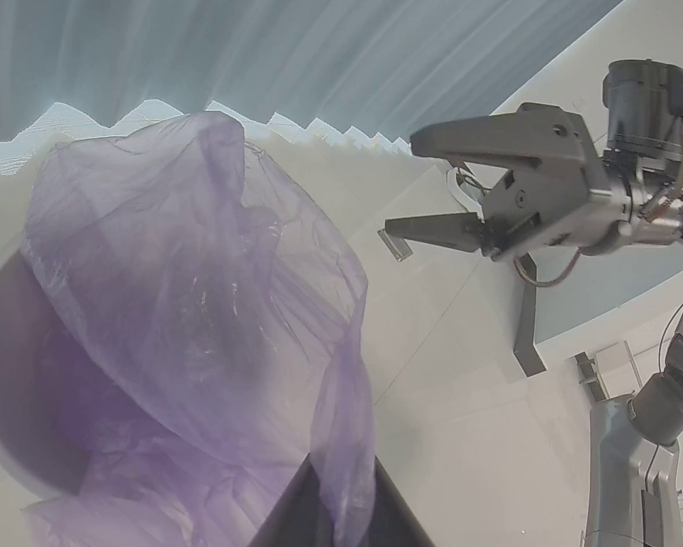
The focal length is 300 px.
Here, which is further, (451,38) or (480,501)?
(451,38)

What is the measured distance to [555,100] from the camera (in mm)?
1460

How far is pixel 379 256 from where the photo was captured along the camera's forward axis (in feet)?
2.898

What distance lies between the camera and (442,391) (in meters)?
0.737

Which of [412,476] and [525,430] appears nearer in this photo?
[412,476]

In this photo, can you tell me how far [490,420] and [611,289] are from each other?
0.778m

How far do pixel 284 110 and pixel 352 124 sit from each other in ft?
1.106

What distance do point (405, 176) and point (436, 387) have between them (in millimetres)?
967

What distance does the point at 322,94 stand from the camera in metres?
0.824

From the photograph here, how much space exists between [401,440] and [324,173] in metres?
0.793

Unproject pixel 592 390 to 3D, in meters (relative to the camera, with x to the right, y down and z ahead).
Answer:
(1.815, 0.805, 1.678)

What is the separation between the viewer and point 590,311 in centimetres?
98.1

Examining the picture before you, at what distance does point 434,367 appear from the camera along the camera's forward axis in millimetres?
765

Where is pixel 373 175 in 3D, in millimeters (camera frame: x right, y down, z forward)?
(127, -386, 1152)

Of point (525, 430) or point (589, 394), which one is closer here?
point (525, 430)

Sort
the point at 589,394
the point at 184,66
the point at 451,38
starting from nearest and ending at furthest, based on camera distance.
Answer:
1. the point at 184,66
2. the point at 451,38
3. the point at 589,394

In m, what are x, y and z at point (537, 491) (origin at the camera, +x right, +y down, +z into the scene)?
(0.683, 0.738, 0.765)

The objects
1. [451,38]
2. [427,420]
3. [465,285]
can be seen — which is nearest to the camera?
[427,420]

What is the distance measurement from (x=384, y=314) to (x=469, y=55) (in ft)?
3.446

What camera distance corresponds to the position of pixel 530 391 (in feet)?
3.490

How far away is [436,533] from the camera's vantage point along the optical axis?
1.606 feet

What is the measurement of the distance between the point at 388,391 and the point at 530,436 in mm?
726

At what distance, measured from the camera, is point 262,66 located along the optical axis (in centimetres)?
62.0
